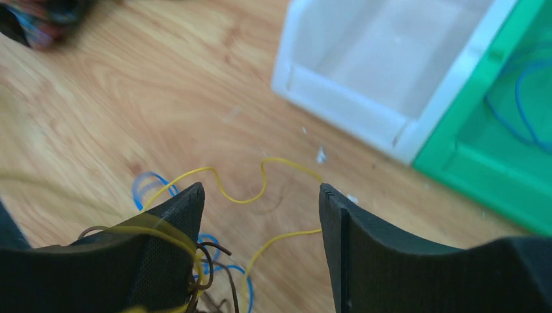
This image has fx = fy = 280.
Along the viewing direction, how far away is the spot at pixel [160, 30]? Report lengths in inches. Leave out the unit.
12.8
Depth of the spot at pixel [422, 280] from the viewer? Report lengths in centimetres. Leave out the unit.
5.1
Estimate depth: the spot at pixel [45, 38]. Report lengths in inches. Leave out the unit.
12.7
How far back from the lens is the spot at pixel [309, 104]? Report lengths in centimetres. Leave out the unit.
21.4
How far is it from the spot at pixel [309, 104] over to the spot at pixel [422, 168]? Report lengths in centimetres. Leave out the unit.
9.0
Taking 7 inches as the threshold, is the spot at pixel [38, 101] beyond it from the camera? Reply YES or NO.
YES
